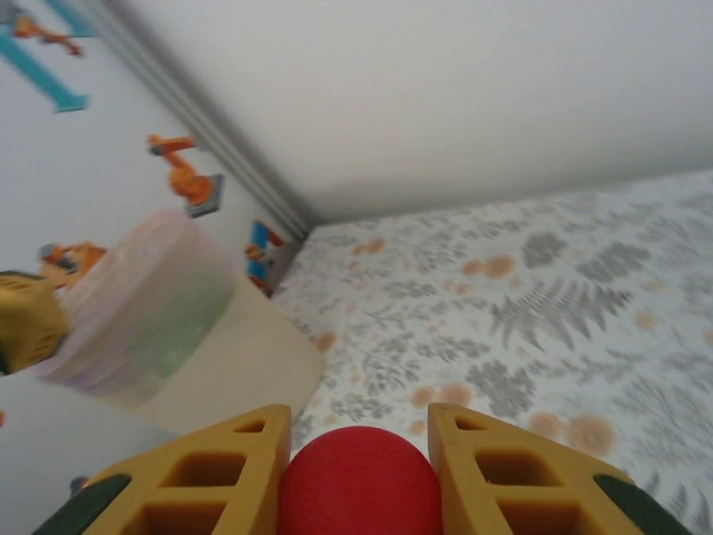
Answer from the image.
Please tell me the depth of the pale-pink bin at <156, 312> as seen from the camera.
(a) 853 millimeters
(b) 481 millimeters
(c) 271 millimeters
(b)
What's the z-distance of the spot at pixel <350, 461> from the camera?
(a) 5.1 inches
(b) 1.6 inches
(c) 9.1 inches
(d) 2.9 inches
(d)
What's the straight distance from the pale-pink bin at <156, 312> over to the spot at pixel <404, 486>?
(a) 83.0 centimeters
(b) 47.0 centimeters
(b)
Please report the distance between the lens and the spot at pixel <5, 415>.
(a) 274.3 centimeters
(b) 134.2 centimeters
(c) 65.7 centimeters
(c)
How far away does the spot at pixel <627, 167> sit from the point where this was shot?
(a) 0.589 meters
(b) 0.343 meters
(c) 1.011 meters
(a)
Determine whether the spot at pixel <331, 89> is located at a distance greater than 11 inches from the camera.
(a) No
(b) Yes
(b)
